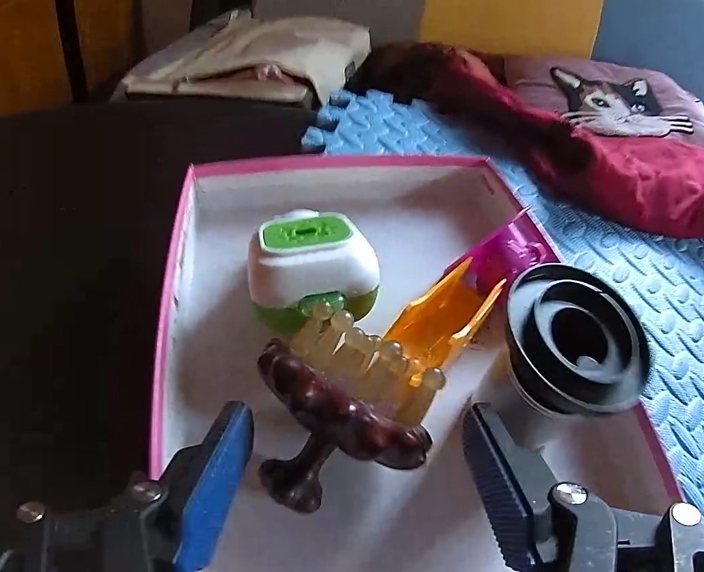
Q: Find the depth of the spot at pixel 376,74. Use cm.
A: 62.4 centimetres
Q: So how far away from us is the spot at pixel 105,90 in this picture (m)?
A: 0.949 metres
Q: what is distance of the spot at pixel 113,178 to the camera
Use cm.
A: 29.5 centimetres
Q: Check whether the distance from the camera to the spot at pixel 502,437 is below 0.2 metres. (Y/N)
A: Y
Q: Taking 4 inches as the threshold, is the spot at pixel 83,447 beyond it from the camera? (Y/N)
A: Y
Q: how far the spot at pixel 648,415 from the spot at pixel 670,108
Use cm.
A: 70.1 centimetres
